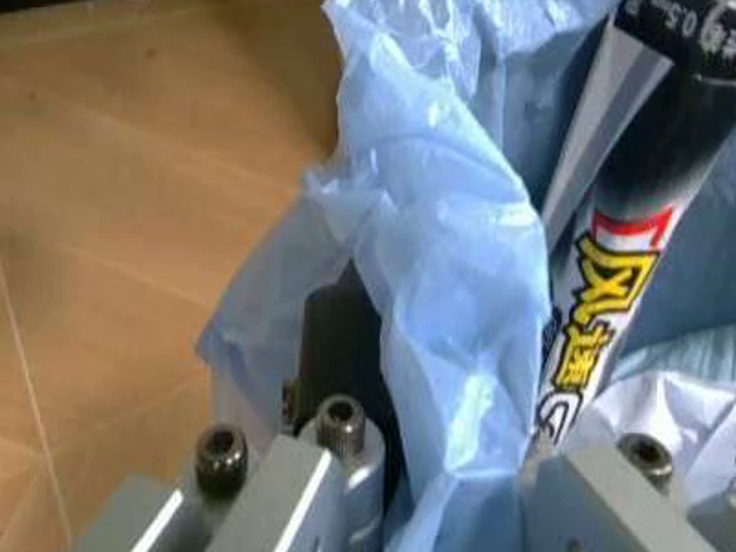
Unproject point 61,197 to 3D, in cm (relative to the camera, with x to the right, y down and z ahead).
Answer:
(-29.1, -5.6, 55.1)

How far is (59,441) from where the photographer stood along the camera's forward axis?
1.427ft

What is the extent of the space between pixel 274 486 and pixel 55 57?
0.687 meters

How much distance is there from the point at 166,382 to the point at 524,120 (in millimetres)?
396

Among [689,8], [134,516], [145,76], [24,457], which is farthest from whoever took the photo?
[145,76]

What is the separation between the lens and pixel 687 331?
8.85 inches

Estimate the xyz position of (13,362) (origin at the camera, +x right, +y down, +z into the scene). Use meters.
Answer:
(-0.280, 0.051, 0.457)

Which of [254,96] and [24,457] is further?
[254,96]

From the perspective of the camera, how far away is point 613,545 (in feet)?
0.244

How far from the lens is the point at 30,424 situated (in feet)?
1.428

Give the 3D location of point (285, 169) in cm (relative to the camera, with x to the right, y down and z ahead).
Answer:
(-9.0, -8.6, 63.8)

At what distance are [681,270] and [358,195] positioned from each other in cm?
16.1

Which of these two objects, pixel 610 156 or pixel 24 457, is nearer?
pixel 610 156

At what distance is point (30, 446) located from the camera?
1.403 feet

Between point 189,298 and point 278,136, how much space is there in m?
0.199

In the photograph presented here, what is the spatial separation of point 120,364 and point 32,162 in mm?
203

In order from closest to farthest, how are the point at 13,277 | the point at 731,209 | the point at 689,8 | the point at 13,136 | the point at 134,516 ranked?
the point at 134,516 < the point at 689,8 < the point at 731,209 < the point at 13,277 < the point at 13,136

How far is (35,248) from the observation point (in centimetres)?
51.5

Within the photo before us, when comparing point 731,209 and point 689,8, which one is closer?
point 689,8

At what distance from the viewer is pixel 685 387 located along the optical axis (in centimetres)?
20.6

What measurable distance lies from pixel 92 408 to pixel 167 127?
26.5cm

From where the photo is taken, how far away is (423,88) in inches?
3.92

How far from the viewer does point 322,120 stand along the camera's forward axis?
0.697 meters
